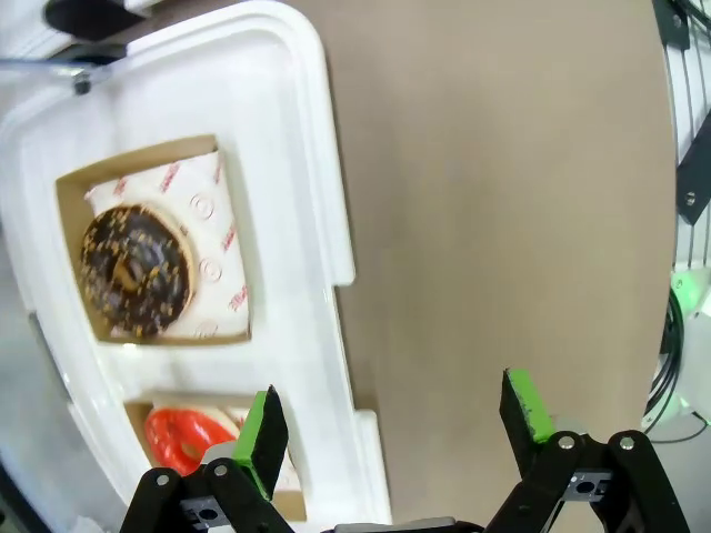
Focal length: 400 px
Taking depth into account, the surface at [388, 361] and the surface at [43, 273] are 30.9 centimeters apart.
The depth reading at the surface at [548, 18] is 20.2 centimeters.
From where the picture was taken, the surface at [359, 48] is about 22.2 centimeters away.
